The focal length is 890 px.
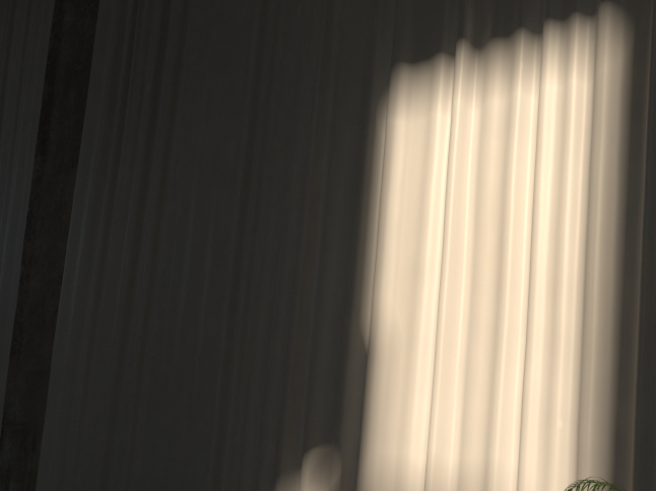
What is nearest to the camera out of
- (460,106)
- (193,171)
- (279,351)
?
(460,106)

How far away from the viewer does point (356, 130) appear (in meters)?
7.09

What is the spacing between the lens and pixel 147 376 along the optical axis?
8043mm

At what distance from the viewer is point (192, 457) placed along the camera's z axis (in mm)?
7339

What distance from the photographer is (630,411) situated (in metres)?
5.11

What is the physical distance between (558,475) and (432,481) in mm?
850

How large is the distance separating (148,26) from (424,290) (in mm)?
4698

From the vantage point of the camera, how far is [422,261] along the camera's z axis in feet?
20.7

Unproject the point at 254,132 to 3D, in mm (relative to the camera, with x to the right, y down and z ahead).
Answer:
(-637, -961, 7893)

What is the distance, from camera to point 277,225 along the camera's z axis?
7417mm

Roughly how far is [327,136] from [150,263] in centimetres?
216

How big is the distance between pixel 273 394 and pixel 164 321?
64.4 inches

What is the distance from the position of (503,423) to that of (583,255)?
45.3 inches

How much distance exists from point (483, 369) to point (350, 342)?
112 centimetres

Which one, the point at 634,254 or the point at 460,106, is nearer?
the point at 634,254

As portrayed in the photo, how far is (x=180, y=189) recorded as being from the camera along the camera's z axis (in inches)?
329

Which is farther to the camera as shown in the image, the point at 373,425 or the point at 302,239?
the point at 302,239

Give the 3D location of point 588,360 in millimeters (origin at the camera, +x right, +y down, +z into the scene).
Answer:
(1542, 683, 5289)

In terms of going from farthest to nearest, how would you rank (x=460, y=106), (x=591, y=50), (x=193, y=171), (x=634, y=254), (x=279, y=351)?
(x=193, y=171) → (x=279, y=351) → (x=460, y=106) → (x=591, y=50) → (x=634, y=254)

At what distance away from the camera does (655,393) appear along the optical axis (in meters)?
5.04

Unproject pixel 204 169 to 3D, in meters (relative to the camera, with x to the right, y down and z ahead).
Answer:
(-1.11, -0.67, 8.16)

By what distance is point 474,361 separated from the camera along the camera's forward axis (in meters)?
5.84

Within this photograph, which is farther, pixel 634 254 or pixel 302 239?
pixel 302 239
